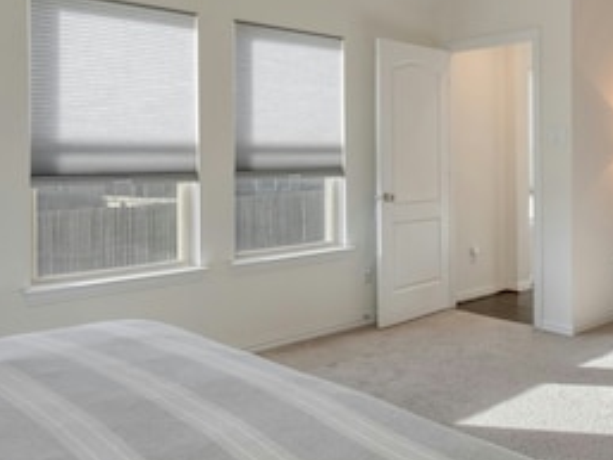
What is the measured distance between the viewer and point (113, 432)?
51.8 inches

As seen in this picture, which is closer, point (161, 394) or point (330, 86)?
point (161, 394)

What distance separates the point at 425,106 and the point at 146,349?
346 cm

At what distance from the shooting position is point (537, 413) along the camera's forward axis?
3024 mm

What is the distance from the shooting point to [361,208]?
4.68 metres

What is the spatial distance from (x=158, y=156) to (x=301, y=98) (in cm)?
104

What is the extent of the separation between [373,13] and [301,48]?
0.65 meters

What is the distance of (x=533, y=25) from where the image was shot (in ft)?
14.1

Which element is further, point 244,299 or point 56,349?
point 244,299

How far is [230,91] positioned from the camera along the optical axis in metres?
4.00

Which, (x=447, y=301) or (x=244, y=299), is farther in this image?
(x=447, y=301)

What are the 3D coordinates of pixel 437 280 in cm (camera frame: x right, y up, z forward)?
(101, -36, 503)

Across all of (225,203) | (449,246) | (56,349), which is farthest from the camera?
(449,246)

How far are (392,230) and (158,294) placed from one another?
65.7 inches

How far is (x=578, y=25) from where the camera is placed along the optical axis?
162 inches

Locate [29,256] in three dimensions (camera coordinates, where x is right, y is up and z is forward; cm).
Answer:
(-131, -10, 349)

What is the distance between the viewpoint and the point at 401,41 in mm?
4697

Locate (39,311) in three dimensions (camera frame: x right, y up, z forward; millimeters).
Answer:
(-1263, -370, 3517)

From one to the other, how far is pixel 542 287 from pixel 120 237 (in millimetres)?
2679

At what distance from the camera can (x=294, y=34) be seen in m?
4.26

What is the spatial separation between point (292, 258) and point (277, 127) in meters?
0.84

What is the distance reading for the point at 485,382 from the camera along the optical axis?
3473 mm

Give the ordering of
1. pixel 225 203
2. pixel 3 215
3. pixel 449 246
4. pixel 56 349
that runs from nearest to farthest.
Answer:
pixel 56 349 < pixel 3 215 < pixel 225 203 < pixel 449 246
